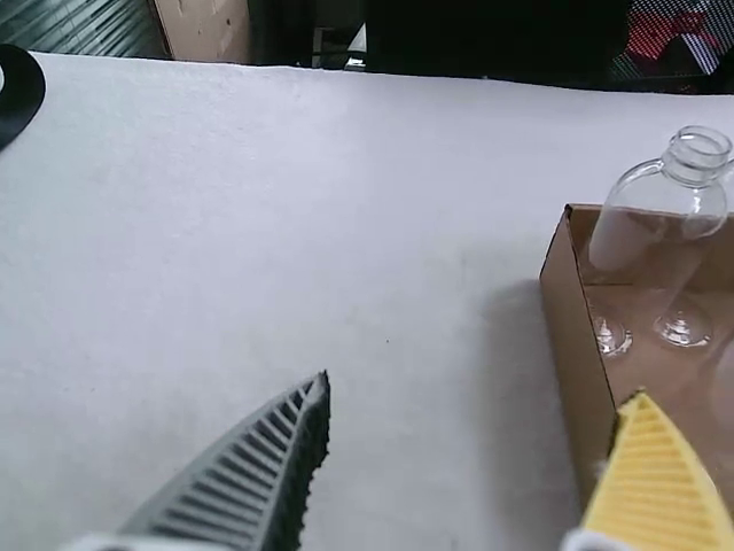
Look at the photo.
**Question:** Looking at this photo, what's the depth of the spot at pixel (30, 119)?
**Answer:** That's 43.7 cm.

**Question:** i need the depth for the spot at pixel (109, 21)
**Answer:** The spot at pixel (109, 21) sits about 88.5 cm away.

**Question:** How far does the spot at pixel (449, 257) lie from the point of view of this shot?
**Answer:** About 35.6 cm from the camera.

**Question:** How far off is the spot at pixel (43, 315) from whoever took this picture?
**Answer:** About 32.1 cm.

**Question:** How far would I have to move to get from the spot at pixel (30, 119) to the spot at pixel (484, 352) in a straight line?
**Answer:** I get 41.8 cm.

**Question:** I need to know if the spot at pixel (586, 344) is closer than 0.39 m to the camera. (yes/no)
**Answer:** Yes.

